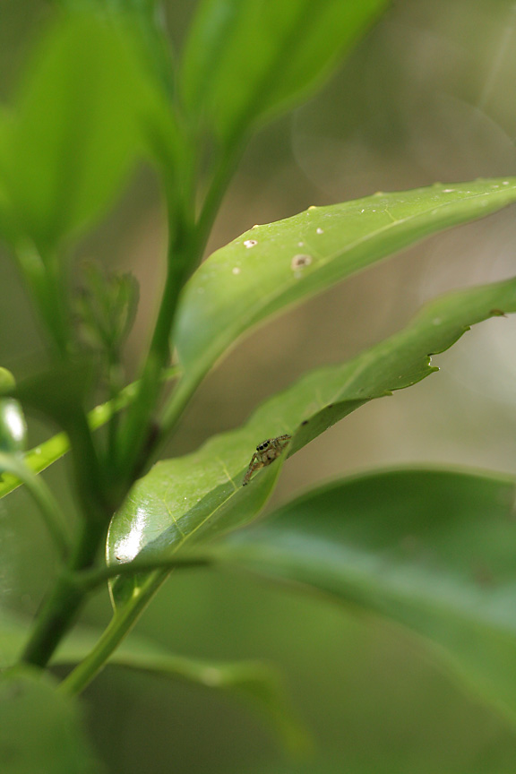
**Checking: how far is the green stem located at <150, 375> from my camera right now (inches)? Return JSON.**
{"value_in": 3.6}

